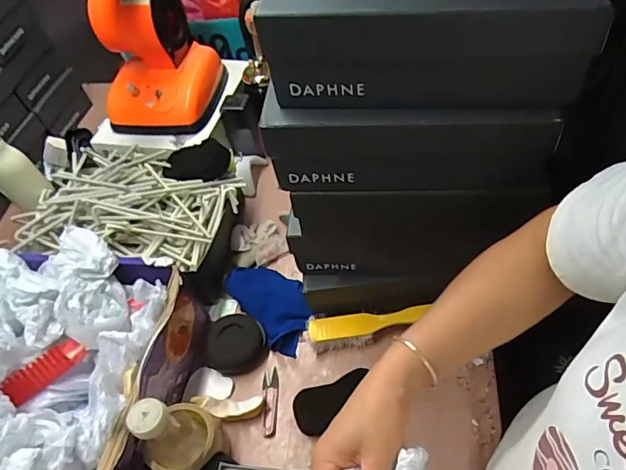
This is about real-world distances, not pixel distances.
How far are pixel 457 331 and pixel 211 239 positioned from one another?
0.497 metres

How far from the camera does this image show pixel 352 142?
47.6cm

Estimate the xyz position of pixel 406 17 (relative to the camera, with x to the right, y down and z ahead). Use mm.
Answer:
(80, -177, 391)

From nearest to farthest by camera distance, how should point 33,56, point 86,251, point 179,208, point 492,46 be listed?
point 492,46 → point 86,251 → point 179,208 → point 33,56

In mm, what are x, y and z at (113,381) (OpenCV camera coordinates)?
(-236, 178, 582)

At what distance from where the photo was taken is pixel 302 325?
0.737 meters

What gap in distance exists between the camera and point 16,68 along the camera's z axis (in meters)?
1.010

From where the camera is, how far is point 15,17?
1.006 m

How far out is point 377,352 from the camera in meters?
0.695

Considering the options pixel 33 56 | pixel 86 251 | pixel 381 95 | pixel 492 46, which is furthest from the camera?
pixel 33 56

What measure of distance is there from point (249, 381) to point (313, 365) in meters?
0.099

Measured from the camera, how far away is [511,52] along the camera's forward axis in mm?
392

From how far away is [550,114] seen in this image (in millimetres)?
435

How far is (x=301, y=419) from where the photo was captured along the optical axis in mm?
638

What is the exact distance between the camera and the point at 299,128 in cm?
47.2

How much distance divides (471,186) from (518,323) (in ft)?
0.560

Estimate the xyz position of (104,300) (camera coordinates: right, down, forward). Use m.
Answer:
(-0.263, 0.088, 0.634)

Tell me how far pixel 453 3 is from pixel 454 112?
4.00 inches

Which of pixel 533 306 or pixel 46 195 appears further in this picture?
pixel 46 195

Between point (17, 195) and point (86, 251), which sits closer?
point (86, 251)

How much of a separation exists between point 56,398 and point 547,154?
2.100 ft

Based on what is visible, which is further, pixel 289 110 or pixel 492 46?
pixel 289 110

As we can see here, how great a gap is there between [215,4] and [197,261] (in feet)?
1.987
